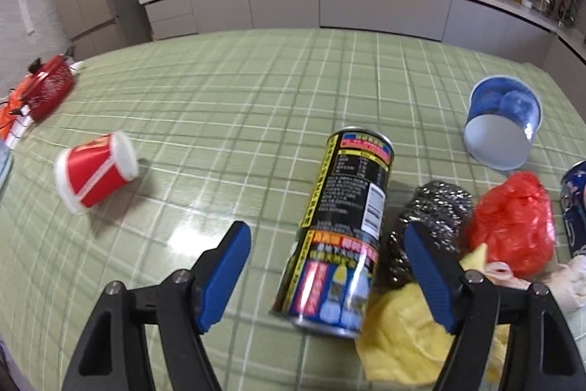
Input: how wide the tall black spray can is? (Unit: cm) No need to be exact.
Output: 4 cm, roughly.
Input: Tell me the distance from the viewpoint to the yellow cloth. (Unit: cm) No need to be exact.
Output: Estimated at 11 cm.
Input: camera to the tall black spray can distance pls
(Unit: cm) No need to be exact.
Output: The depth is 13 cm.
